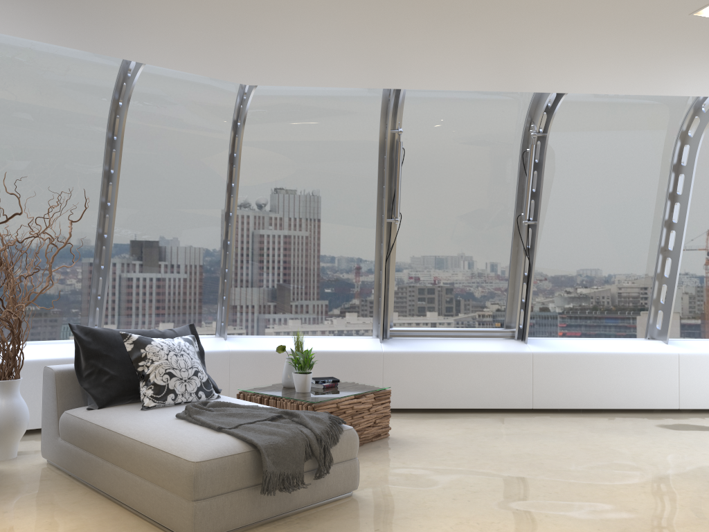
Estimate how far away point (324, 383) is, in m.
5.239
